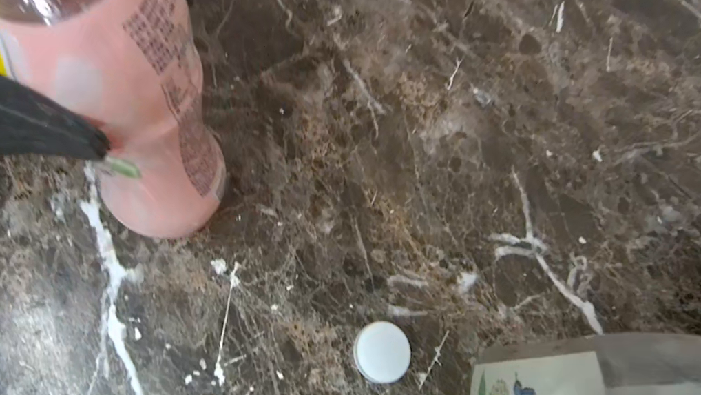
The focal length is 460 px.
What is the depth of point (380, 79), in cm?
32.4
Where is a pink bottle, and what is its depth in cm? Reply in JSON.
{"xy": [76, 11], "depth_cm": 13.5}
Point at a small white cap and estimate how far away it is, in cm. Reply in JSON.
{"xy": [379, 344], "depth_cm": 25.3}
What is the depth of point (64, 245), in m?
0.286
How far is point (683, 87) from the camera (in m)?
0.321
